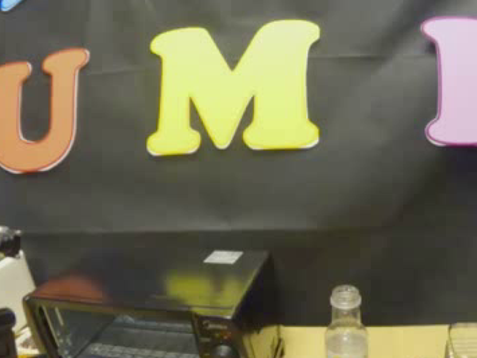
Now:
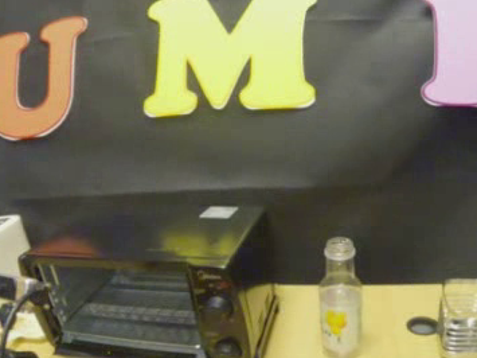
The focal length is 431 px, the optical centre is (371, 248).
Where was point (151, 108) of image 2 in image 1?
[154, 146]
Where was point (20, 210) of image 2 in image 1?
[24, 246]
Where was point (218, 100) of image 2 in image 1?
[221, 139]
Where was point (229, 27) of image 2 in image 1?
[231, 63]
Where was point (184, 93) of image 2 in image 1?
[188, 131]
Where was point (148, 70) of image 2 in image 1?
[151, 107]
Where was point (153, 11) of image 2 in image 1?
[156, 45]
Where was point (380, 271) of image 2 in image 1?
[386, 314]
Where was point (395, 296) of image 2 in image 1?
[401, 339]
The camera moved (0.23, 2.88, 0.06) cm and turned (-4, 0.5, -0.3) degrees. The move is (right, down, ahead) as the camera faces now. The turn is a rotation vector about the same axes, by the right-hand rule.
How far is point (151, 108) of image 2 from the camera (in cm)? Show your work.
Same point in image 1: (154, 146)
Lens distortion: too large to triangulate
Depth by eye ≈ 73.8 cm
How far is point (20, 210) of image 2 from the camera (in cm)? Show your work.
Same point in image 1: (24, 246)
Lens distortion: too large to triangulate
Depth by eye ≈ 75.7 cm
